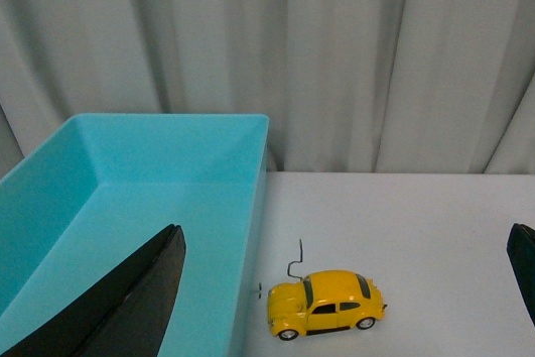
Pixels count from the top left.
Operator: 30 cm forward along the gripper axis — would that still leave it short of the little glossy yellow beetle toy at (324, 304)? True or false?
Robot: False
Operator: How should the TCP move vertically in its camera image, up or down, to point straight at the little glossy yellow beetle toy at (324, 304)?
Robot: Down
